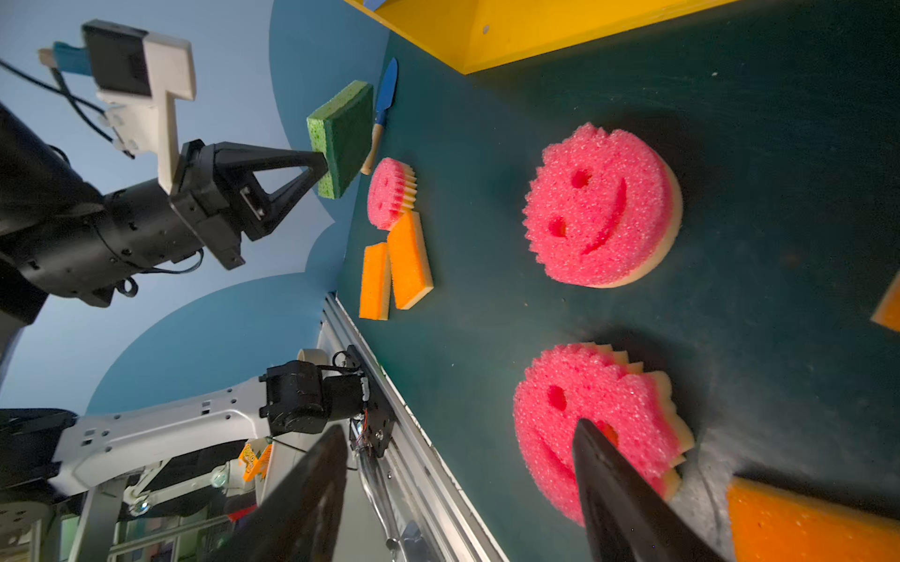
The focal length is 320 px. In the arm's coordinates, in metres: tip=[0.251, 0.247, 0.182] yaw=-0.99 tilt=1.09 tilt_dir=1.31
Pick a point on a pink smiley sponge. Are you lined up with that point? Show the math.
Pink smiley sponge: pixel (392, 188)
Spot straight below the gripper: (640, 393)
Error right in the picture ≈ -0.308 m
Error up in the picture ≈ 0.234 m
Picture right, in the arm's axes = (cos(yaw), sin(yaw)) = (cos(-0.99), sin(-0.99)) = (0.549, -0.836)
Picture up, in the arm's axes = (-sin(yaw), cos(yaw)) = (0.836, 0.549)
Move = error right × picture right + error up × picture up = -0.308 × (0.549, -0.836) + 0.234 × (0.836, 0.549) = (0.027, 0.386) m
Target = tip + move = (0.251, 0.247) + (0.027, 0.386) = (0.278, 0.633) m
Length of the move = √(0.027² + 0.386²) = 0.387 m
Lined up (within 0.02 m)? 0.387 ≥ 0.02, so no
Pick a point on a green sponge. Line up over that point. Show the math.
Green sponge: pixel (339, 123)
Spot straight below the gripper: (640, 393)
Error right in the picture ≈ -0.156 m
Error up in the picture ≈ 0.192 m
Picture right, in the arm's axes = (cos(yaw), sin(yaw)) = (cos(-0.99), sin(-0.99)) = (0.549, -0.836)
Picture up, in the arm's axes = (-sin(yaw), cos(yaw)) = (0.836, 0.549)
Move = error right × picture right + error up × picture up = -0.156 × (0.549, -0.836) + 0.192 × (0.836, 0.549) = (0.075, 0.236) m
Target = tip + move = (0.251, 0.247) + (0.075, 0.236) = (0.326, 0.483) m
Length of the move = √(0.075² + 0.236²) = 0.248 m
Lined up before moving (within 0.02 m)? 0.248 ≥ 0.02, so no
